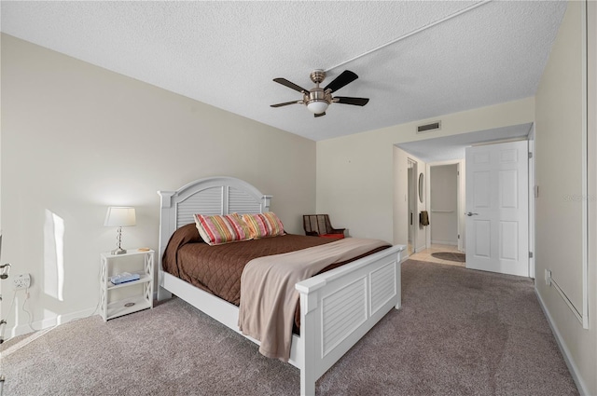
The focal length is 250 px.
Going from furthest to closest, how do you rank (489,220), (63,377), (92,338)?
(489,220)
(92,338)
(63,377)

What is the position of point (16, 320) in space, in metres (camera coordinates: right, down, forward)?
(-2.33, 1.01, 2.03)

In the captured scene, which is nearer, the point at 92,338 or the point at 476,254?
the point at 92,338

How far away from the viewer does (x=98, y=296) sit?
2.46 metres

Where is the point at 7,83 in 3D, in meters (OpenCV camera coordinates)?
(-2.40, -0.95, 2.03)

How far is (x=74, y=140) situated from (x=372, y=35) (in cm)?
286

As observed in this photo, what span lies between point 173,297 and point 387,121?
3.98 m

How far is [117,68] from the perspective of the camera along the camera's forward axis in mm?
2527

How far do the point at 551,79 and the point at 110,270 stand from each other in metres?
4.63

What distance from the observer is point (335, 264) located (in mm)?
1834

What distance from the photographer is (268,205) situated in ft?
13.1

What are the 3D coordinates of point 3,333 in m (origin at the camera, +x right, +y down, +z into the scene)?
(-2.33, 1.07, 1.93)

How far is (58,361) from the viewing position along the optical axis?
171 cm

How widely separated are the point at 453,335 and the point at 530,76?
279 centimetres

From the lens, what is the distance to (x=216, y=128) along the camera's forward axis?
137 inches

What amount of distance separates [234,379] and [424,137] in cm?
405

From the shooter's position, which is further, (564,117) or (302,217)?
(302,217)

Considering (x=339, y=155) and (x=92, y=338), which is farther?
(x=339, y=155)

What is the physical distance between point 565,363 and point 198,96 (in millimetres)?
4226

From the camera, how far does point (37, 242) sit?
213cm

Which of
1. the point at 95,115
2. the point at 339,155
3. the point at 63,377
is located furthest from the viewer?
the point at 339,155

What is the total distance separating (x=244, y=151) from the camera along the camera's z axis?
3859mm

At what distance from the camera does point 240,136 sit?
3.79 m
